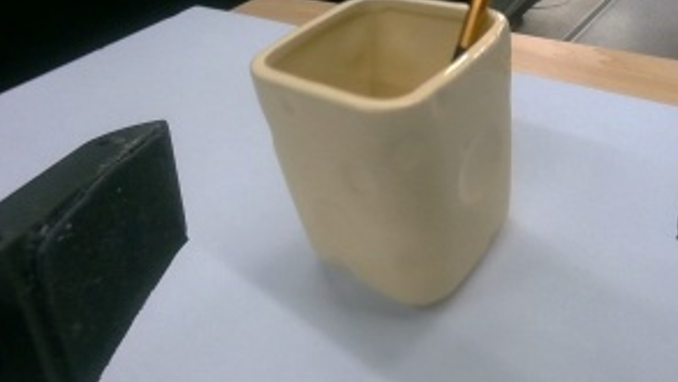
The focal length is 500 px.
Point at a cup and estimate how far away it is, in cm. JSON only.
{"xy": [387, 112], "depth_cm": 16.1}
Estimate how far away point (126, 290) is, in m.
0.07
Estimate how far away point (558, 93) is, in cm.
35.2
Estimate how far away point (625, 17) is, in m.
1.99
